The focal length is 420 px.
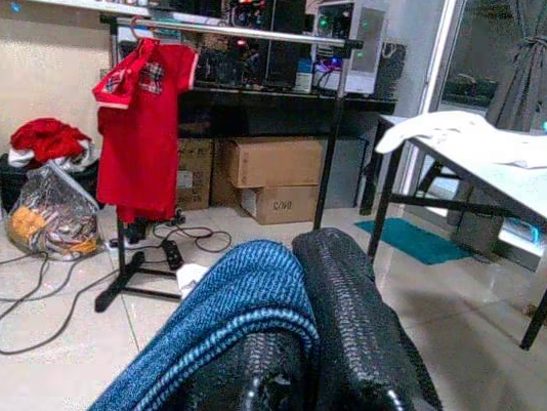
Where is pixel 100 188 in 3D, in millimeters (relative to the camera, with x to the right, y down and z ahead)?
(-520, -52, 1224)

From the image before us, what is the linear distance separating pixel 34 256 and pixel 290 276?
1.682 meters

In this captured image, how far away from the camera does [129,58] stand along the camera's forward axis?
3.998ft

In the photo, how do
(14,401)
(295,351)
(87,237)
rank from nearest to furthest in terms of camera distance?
(295,351), (14,401), (87,237)

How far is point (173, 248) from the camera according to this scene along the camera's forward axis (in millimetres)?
1571

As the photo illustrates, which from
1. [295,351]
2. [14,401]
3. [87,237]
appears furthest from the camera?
[87,237]

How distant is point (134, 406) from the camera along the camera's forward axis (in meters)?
0.068

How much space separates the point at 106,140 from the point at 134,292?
0.496m

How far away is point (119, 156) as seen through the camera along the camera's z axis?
4.035 feet

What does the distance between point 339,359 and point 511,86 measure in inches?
69.02

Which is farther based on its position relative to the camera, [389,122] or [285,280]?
[389,122]

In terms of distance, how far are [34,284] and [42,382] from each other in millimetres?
456

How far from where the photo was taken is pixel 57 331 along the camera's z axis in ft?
3.772

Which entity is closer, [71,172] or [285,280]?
[285,280]

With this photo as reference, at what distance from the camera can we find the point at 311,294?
7.5 centimetres

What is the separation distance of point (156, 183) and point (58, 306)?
19.06 inches

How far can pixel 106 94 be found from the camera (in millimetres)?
1146

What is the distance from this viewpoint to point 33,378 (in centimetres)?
99.4

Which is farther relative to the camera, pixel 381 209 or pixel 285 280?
pixel 381 209

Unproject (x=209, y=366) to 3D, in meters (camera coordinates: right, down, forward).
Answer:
(-0.010, 0.025, 0.063)

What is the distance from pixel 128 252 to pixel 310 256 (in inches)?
62.38

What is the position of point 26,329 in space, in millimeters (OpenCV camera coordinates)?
(-706, 353, 1144)

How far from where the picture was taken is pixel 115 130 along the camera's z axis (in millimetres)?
1213
